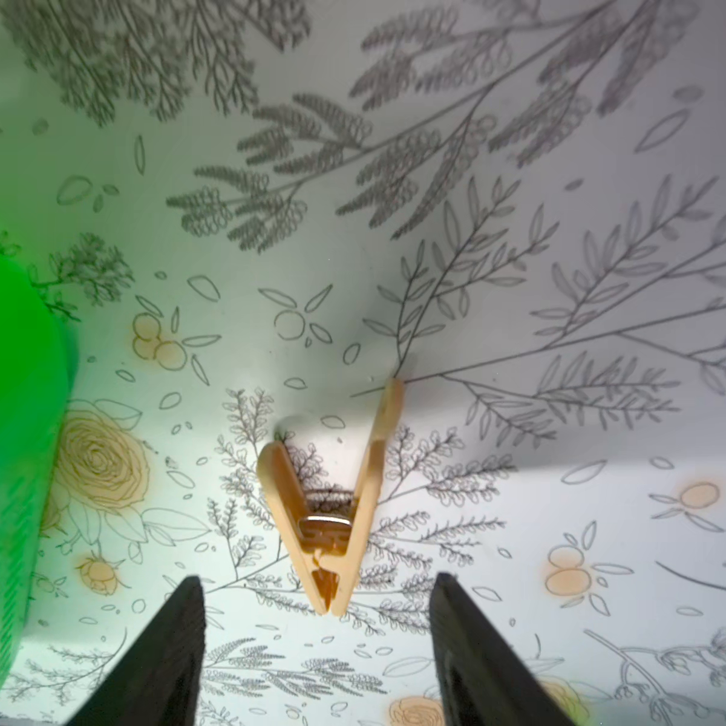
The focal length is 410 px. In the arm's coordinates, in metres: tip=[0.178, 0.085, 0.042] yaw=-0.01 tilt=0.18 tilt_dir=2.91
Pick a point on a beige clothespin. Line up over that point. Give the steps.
Beige clothespin: pixel (326, 540)
Spot straight below the gripper: (335, 493)
Error right in the picture ≈ -0.001 m
Error up in the picture ≈ -0.009 m
Picture right, in the arm's axes = (cos(yaw), sin(yaw)) = (cos(-0.01), sin(-0.01)) = (1.000, -0.010)
Picture up, in the arm's axes = (-sin(yaw), cos(yaw)) = (0.010, 1.000)
Move = error right · picture right + error up · picture up = -0.001 · (1.000, -0.010) + (-0.009) · (0.010, 1.000) = (-0.001, -0.009) m
New position = tip + move = (0.178, 0.085) + (-0.001, -0.009) = (0.177, 0.076) m
Length of the move = √((-0.001)² + (-0.009)²) = 0.009 m
Lined up before moving (within 0.02 m)? 0.009 < 0.02, so yes
